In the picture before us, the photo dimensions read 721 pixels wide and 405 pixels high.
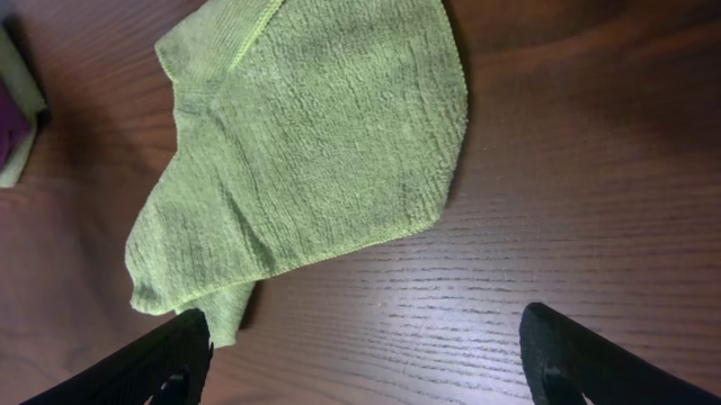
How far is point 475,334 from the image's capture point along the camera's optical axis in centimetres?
17.8

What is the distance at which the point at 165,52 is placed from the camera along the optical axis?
0.227 m

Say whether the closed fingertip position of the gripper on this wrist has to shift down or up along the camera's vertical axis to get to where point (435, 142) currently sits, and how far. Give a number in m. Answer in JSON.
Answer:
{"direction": "up", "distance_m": 0.061}

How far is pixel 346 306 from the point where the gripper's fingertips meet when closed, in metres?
0.125

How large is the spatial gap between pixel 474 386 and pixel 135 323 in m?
0.326

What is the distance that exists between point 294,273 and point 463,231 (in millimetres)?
114

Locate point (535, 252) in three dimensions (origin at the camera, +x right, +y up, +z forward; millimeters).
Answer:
(77, -22, 158)

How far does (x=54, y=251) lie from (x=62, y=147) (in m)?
0.138

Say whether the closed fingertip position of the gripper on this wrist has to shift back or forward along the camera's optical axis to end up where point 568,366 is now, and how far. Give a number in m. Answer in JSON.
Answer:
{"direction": "back", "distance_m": 0.026}

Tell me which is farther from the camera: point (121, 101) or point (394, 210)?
point (121, 101)

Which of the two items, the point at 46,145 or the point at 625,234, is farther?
the point at 46,145

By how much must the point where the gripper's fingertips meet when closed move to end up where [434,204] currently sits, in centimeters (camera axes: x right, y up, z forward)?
(3.5, 3.3, 6.9)

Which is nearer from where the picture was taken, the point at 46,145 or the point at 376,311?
the point at 376,311

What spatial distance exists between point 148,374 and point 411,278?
0.457ft

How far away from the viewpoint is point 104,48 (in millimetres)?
300

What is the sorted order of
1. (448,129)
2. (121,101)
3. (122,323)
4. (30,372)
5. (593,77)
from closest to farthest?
(593,77) < (448,129) < (121,101) < (122,323) < (30,372)

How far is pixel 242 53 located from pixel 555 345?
19.9cm

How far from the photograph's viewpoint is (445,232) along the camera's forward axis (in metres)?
0.178

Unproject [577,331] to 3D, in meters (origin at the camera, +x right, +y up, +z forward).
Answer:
(0.045, -0.026, 0.073)

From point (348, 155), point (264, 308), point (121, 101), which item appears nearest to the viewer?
point (348, 155)

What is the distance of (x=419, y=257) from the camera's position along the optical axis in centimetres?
18.7

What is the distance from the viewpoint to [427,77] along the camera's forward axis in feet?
0.539

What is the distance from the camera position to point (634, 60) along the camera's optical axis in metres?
0.130

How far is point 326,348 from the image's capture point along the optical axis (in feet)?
0.756

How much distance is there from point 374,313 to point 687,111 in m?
0.163

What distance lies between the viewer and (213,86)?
0.743 feet

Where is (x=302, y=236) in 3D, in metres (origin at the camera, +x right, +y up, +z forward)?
(-0.033, -0.022, 0.221)
